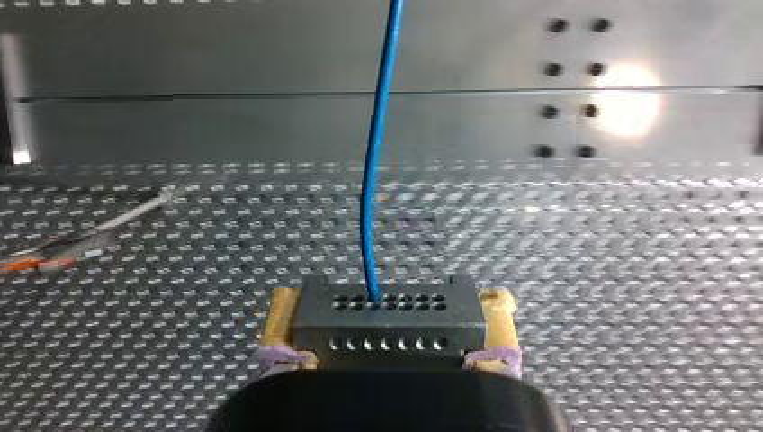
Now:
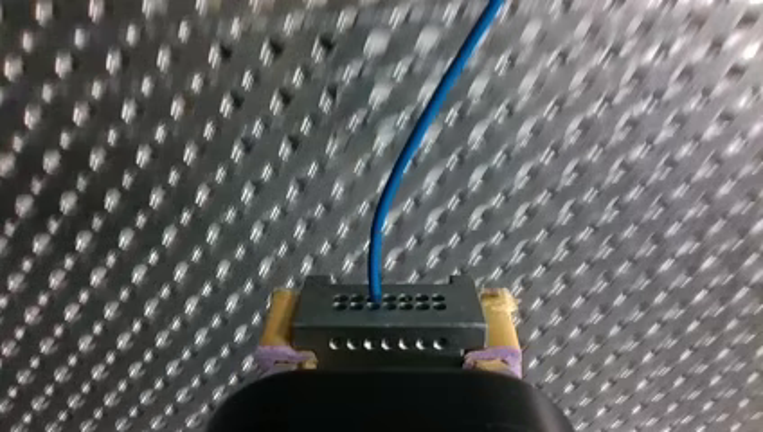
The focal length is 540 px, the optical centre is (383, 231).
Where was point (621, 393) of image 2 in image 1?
out of view
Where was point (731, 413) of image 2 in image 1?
out of view
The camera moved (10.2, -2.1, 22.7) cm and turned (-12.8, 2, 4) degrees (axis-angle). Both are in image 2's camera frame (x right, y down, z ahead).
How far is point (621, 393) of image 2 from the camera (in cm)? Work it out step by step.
In image 1: out of view, so can't triangulate
Depth by eye ≈ 30.0 cm
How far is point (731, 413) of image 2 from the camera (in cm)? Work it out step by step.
In image 1: out of view, so can't triangulate
Depth by eye ≈ 30.9 cm
